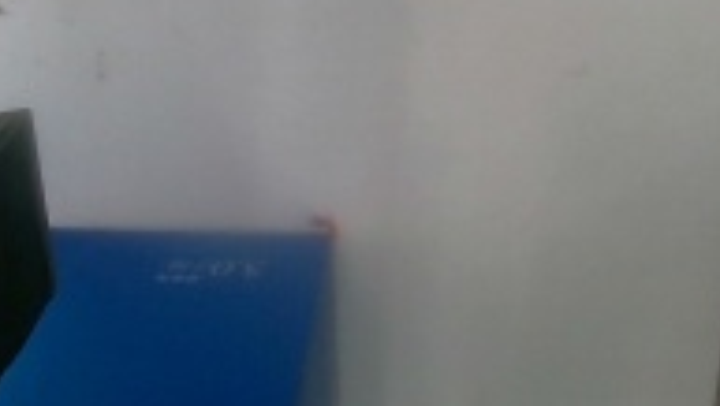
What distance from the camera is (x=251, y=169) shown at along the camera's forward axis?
0.28 metres

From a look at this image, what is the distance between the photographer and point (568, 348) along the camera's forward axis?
1.002 feet

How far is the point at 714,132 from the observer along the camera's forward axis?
10.63 inches

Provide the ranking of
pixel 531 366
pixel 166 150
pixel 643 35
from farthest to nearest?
pixel 531 366
pixel 166 150
pixel 643 35

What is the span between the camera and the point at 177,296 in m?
0.25

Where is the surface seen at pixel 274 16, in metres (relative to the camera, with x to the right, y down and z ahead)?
(-0.028, -0.061, 0.262)

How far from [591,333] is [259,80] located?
15.1 centimetres

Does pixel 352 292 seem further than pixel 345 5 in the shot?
Yes

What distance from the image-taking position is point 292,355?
0.742 feet

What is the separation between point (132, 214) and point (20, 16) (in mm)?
78

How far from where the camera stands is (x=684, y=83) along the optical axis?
26.4 centimetres

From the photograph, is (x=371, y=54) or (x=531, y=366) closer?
(x=371, y=54)

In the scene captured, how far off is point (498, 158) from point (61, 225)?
0.16 m

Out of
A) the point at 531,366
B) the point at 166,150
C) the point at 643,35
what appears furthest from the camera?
the point at 531,366

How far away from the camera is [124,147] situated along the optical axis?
0.926 ft

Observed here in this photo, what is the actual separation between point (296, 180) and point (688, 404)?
0.17m

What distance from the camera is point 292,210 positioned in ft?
0.95

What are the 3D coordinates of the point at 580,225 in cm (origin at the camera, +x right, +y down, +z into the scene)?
(7.7, 0.7, 28.6)

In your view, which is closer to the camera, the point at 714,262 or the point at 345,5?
the point at 345,5

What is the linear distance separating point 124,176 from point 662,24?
0.621 feet

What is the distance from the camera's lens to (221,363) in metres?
0.22

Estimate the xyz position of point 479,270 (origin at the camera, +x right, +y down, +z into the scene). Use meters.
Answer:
(0.043, 0.023, 0.294)

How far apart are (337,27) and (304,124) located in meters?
0.04
